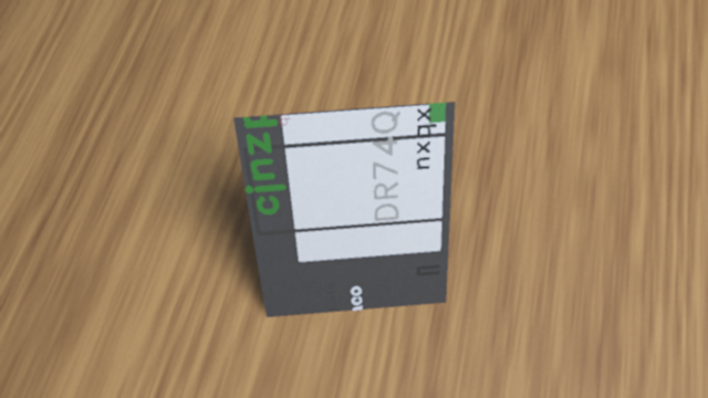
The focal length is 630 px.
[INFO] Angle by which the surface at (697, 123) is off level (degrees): 0 deg
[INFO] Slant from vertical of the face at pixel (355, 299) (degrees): 32 deg
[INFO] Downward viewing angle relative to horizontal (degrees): 65 deg
